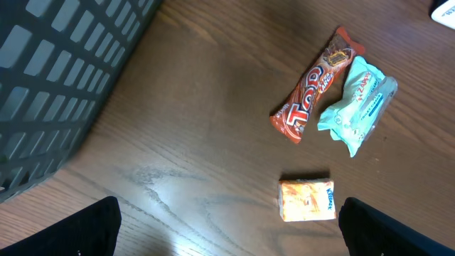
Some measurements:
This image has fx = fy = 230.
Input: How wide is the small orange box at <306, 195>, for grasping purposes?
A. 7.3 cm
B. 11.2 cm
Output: A
